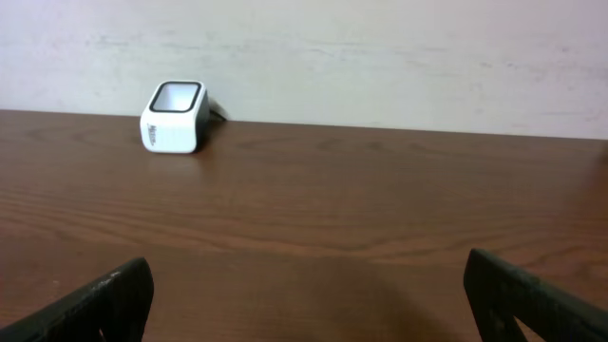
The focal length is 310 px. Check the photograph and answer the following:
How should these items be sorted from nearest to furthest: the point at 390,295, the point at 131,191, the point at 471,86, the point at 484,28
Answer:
the point at 390,295, the point at 131,191, the point at 484,28, the point at 471,86

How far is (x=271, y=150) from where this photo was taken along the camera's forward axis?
51.4 cm

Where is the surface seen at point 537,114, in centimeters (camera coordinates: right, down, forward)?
(43.5, -10.2, 56.3)

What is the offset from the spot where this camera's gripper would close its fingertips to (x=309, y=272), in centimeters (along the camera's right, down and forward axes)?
(0.8, 6.6, 20.8)

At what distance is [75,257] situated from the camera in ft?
1.021

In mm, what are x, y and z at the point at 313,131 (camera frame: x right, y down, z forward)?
(22, -72, 580)

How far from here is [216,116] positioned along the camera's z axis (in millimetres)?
617

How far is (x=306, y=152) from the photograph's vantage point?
509mm

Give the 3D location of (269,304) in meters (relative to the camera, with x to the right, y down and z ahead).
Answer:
(-0.028, 0.119, 0.271)

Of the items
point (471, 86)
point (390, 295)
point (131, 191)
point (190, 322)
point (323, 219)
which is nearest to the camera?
point (190, 322)

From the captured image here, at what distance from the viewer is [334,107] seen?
0.587 meters

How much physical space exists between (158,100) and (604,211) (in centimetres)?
65.0

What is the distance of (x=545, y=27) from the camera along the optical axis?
0.491m

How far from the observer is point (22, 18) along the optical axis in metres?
0.550

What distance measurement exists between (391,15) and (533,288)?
1.709 feet

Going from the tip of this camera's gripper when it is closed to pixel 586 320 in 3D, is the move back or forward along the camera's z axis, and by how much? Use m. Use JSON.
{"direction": "back", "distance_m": 0.037}

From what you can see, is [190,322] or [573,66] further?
[573,66]

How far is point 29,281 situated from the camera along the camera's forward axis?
28.6 centimetres

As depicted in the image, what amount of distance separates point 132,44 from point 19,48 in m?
0.228

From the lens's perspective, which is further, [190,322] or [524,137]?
[524,137]

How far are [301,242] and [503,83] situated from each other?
0.471 metres

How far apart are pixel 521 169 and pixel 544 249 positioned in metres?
0.184

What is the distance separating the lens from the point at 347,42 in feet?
1.726

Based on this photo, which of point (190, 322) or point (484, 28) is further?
point (484, 28)

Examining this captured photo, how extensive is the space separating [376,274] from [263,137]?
333 millimetres

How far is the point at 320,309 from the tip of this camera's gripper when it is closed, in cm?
19.5

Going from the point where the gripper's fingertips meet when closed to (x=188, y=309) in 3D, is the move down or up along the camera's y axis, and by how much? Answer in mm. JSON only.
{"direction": "down", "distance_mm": 86}
